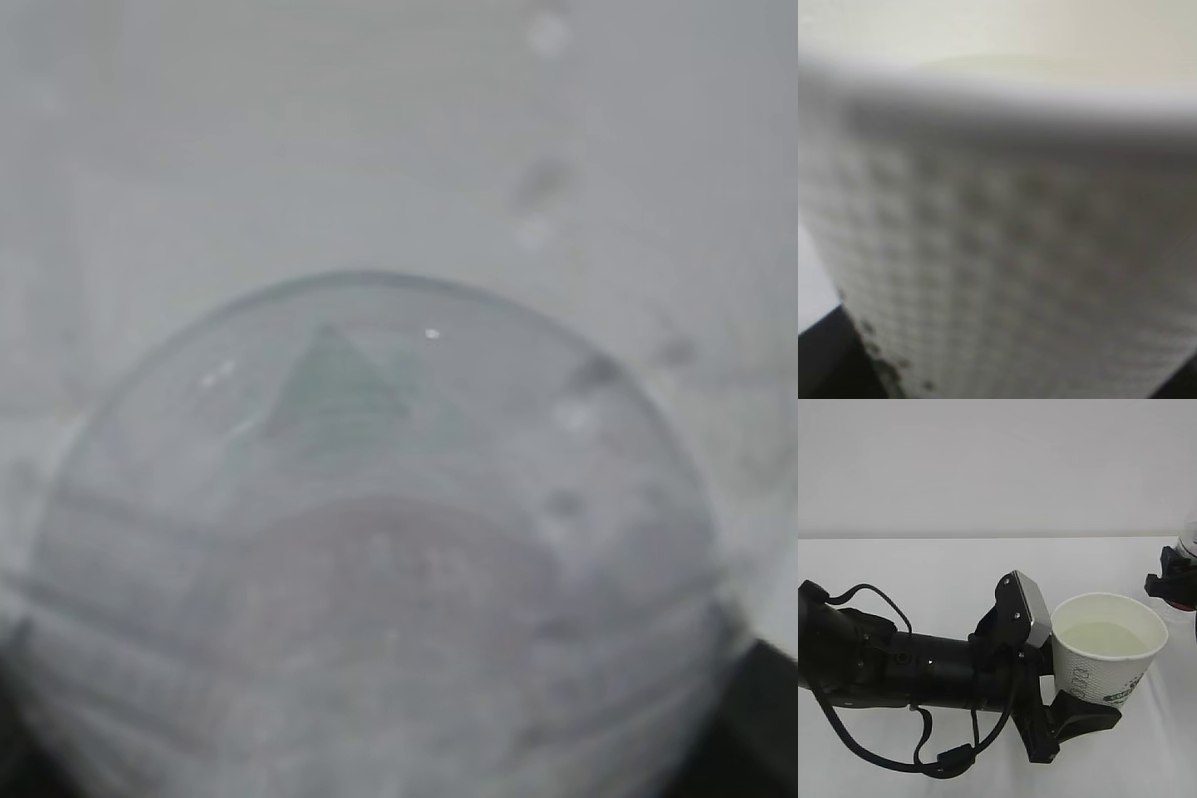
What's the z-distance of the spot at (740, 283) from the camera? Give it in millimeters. Estimated at 350 millimetres.
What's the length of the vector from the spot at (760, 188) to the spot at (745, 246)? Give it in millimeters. Approximately 26 millimetres.
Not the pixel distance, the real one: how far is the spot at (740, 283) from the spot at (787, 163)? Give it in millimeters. Somewhere around 55 millimetres.
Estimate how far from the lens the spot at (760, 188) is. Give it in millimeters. Its depth is about 350 millimetres.
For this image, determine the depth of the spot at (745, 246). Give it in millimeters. The depth is 351 millimetres.
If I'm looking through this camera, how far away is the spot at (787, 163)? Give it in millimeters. 351 millimetres or so.
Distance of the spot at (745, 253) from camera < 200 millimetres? no
